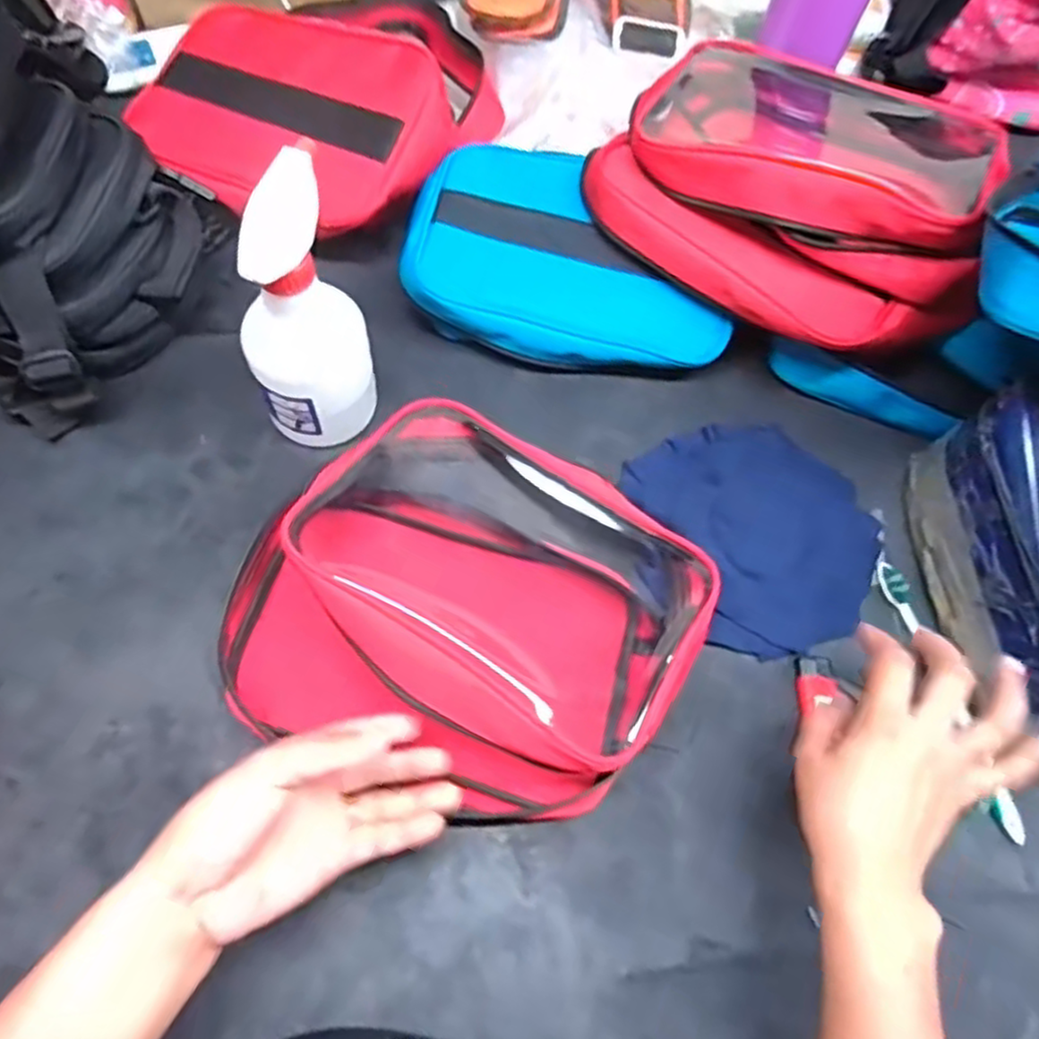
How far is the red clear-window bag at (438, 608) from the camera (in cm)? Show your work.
Endpoints: (270, 522), (659, 728)
Real size ≈ 27.3 cm
Apparent size = √((659 − 270)² + (728 − 522)²) = 440 px
Focal length ≈ 710 px
Distance = focal length × real size ÷ apparent size = 710 × 27.3 ÷ 440 = 44.1 cm
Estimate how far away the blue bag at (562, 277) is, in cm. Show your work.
Endpoints: (399, 279), (733, 322)
Real size ≈ 26.6 cm
Apparent size = √((733 − 399)² + (322 − 279)²) = 337 px
Distance = focal length × real size ÷ apparent size = 710 × 26.6 ÷ 337 = 56.0 cm
